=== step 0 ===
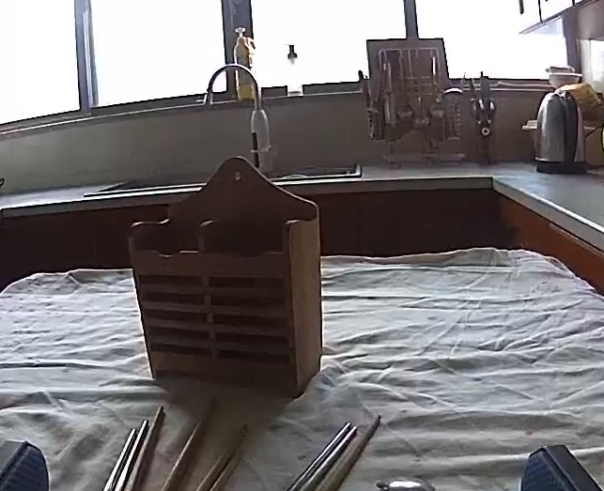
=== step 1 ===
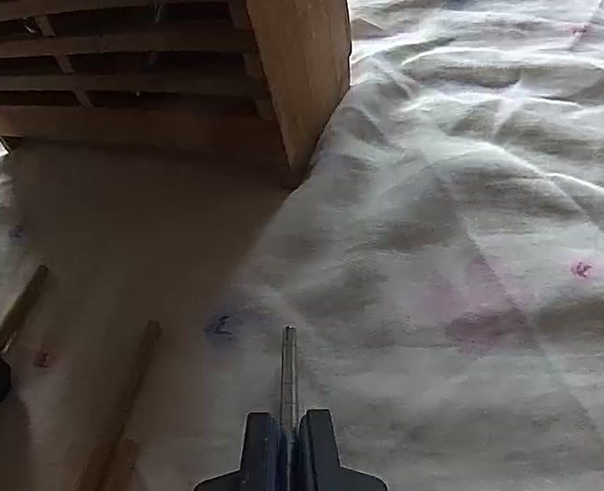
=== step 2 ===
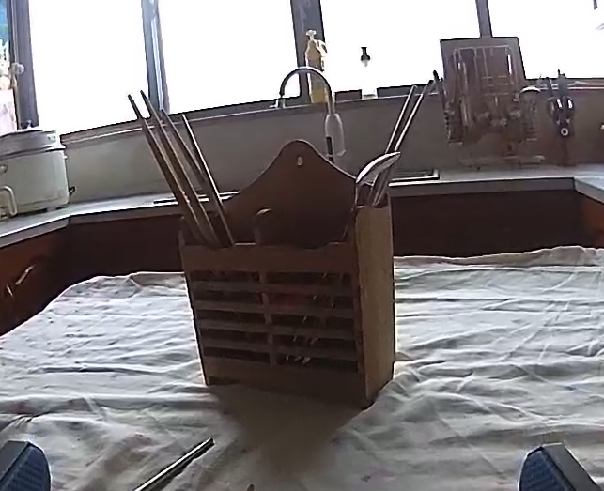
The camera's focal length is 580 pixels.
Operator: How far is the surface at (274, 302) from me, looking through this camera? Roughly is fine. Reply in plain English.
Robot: The surface at (274, 302) sits 16 inches from the camera.
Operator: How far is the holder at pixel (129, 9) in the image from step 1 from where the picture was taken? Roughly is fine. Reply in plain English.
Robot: The photo places the holder at pixel (129, 9) in the image from step 1 at a depth of 6 inches.
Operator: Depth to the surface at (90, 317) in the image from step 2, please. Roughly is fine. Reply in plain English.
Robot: The photo places the surface at (90, 317) in the image from step 2 at a depth of 27 inches.
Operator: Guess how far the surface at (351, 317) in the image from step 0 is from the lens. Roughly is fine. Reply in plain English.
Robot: The distance between the lens and the surface at (351, 317) in the image from step 0 is 25 inches.
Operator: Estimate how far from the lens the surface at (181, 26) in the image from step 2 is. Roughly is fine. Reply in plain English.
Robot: From the lens, the surface at (181, 26) in the image from step 2 is about 90 inches away.
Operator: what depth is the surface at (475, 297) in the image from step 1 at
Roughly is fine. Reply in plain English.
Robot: Seen from the camera, the surface at (475, 297) in the image from step 1 lies at a depth of 6 inches.
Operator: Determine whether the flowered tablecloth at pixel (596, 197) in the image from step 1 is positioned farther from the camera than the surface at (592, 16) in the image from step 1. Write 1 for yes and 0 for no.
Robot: 0
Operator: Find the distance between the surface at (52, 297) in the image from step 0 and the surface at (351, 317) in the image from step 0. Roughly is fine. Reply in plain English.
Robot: Taking depth into account, the surface at (52, 297) in the image from step 0 and the surface at (351, 317) in the image from step 0 are 17 inches apart.
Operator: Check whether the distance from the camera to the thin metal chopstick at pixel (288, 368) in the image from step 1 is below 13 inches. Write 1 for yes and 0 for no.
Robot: 1
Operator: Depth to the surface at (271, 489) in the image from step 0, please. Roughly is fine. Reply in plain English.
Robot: The depth of the surface at (271, 489) in the image from step 0 is 13 inches.
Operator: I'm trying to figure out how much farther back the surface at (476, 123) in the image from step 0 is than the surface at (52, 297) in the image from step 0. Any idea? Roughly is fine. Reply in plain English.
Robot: From the camera, the surface at (476, 123) in the image from step 0 is more distant than the surface at (52, 297) in the image from step 0 by 41 inches.
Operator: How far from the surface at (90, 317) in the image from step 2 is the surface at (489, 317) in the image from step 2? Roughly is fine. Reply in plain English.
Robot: The real-world distance between the surface at (489, 317) in the image from step 2 and the surface at (90, 317) in the image from step 2 is approximately 19 inches.
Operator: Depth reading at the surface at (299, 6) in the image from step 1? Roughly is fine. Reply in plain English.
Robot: The distance from the camera to the surface at (299, 6) in the image from step 1 is 6 inches.
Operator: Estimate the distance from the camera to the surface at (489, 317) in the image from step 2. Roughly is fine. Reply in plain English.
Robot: Measured from the camera, the surface at (489, 317) in the image from step 2 is 21 inches away.
